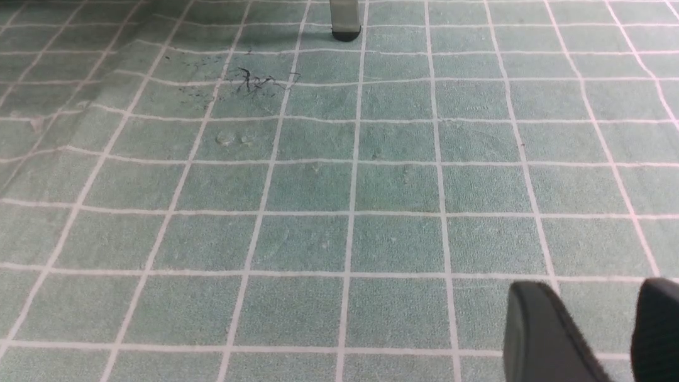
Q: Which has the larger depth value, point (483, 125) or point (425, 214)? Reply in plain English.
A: Point (483, 125).
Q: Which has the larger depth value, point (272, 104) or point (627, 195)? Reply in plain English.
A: Point (272, 104).
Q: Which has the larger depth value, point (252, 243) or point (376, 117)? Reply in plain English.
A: Point (376, 117).
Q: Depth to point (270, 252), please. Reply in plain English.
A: Depth: 10.9 inches.
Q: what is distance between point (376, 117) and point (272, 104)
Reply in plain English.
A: Best guess: 2.7 inches.
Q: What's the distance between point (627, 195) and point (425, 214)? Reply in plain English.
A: I'd say 4.0 inches.
